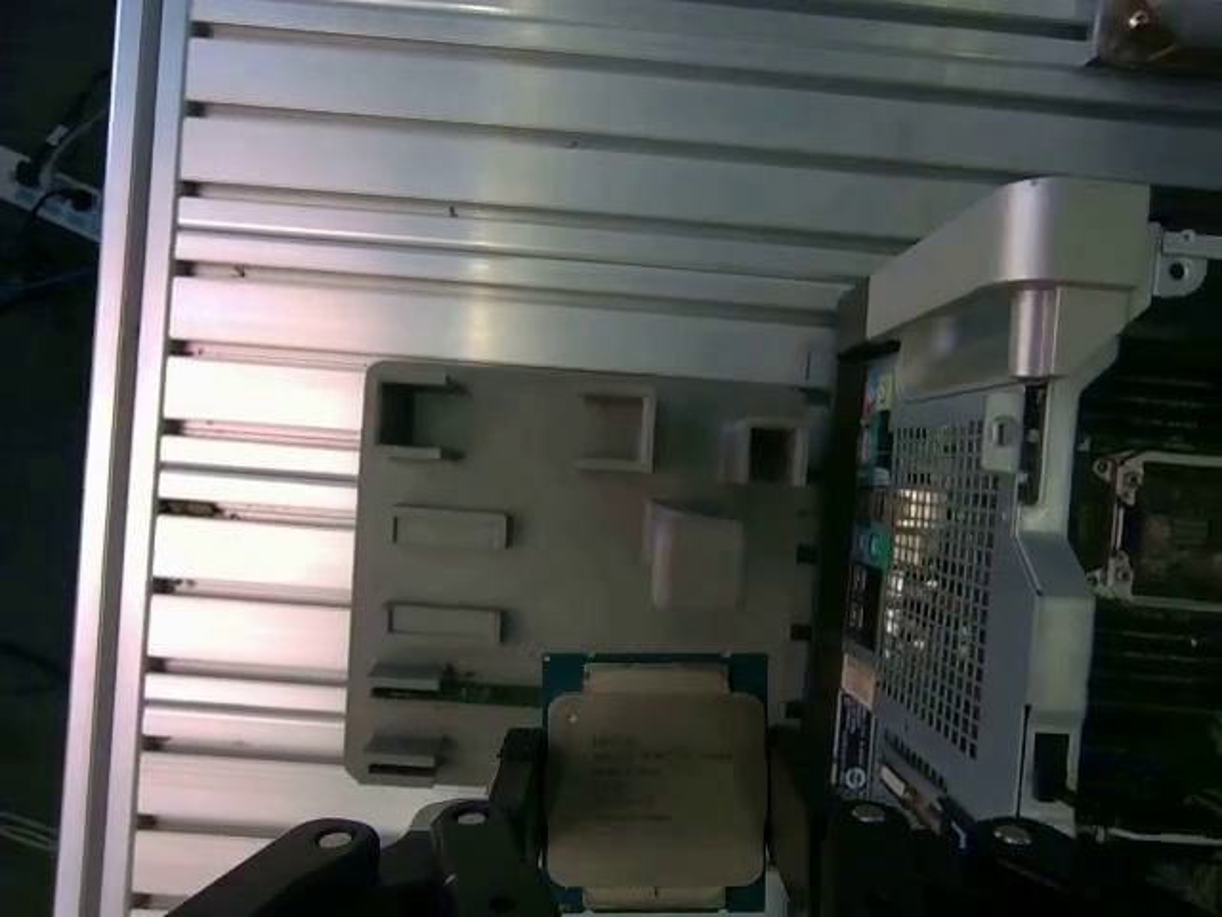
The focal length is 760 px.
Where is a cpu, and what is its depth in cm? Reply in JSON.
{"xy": [655, 774], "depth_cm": 14.8}
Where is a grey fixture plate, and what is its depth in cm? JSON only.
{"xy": [573, 554], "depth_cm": 37.2}
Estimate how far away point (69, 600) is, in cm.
116.9
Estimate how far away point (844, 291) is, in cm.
38.0
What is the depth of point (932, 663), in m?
0.272
